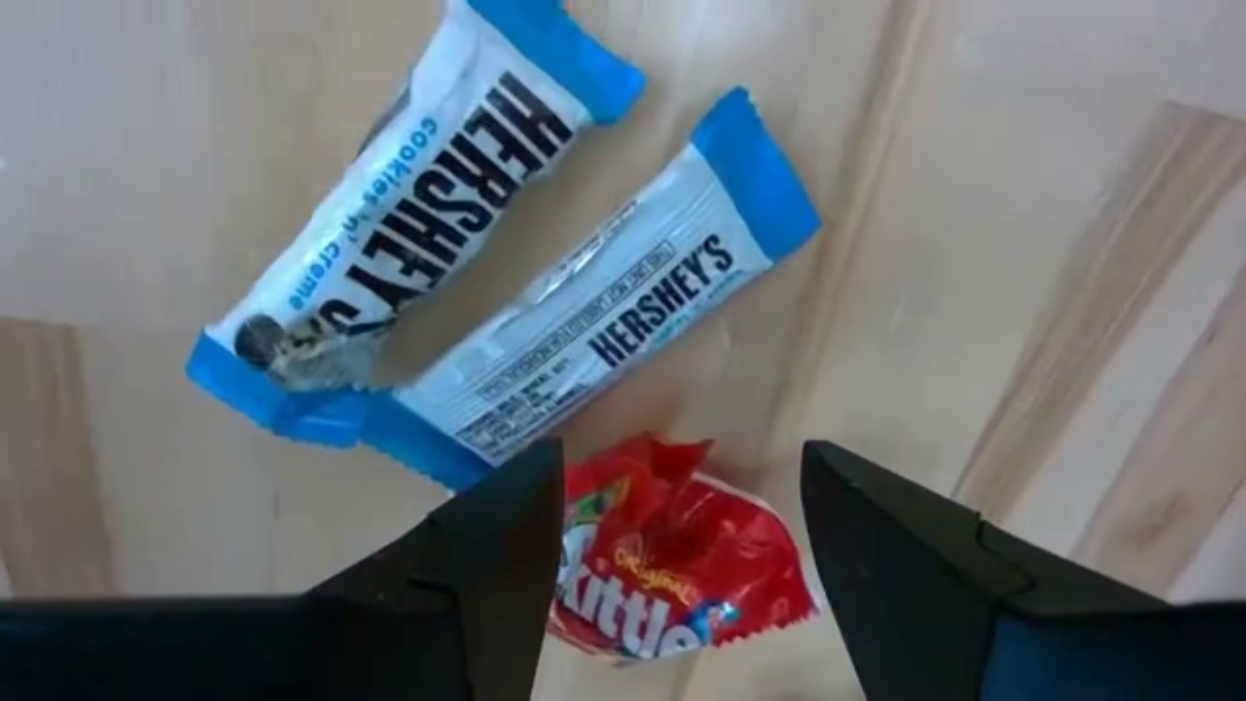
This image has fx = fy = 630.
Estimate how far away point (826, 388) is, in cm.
14.2
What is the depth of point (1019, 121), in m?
0.120
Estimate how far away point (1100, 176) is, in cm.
12.7
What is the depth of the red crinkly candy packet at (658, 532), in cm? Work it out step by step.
Actual size ≈ 4.8 cm
Endpoints: (631, 439), (692, 650)
Size in pixels = √((692 − 631)² + (650 − 439)²) = 220 px
Depth = focal length × actual size ÷ size in pixels = 630 × 4.8 ÷ 220 = 13.7 cm
